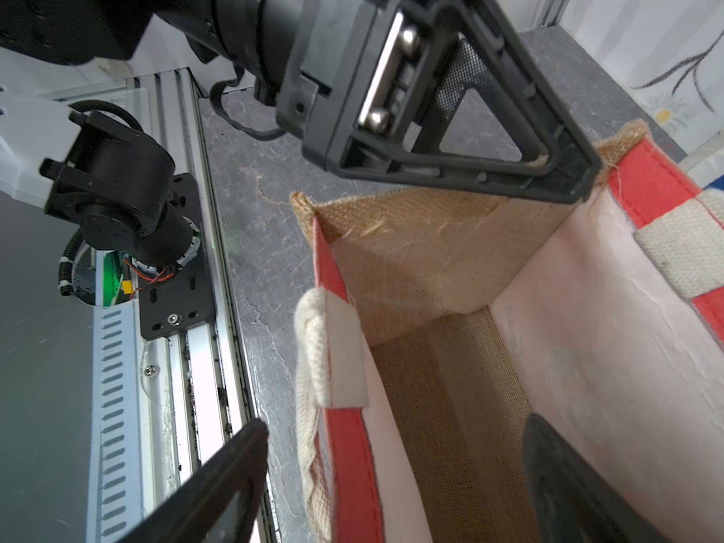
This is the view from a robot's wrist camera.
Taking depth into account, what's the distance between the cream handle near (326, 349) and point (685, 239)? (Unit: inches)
about 7.3 inches
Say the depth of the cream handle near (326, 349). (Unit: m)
about 0.110 meters
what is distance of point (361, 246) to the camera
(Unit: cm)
about 17.1 centimeters
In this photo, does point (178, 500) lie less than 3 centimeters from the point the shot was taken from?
no
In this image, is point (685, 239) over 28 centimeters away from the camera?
no
